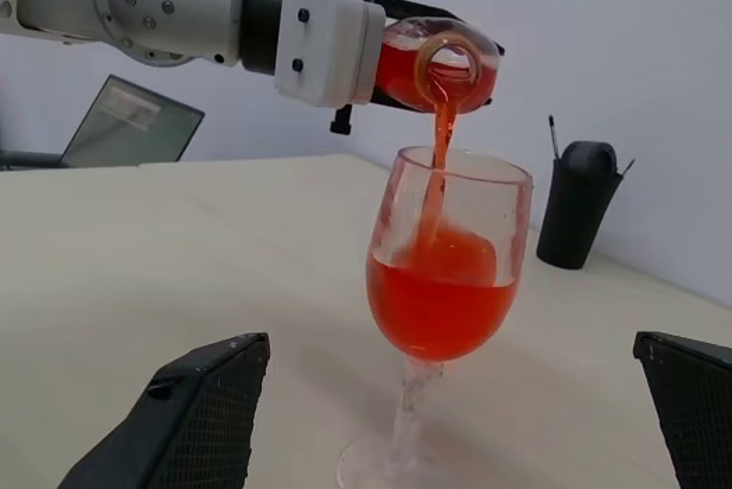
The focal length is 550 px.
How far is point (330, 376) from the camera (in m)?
0.370
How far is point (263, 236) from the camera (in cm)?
56.8
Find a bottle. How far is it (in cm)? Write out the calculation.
Pixel: (436, 60)
Edge pixels: (430, 112), (447, 19)
Span in the image = √((447 - 430)² + (112 - 19)²) = 95 px
Physical span ≈ 4.4 cm
Distance from the camera = focal length × physical span / span in the image = 550 × 4.4 / 95 = 25.5 cm
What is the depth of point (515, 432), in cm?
35.5
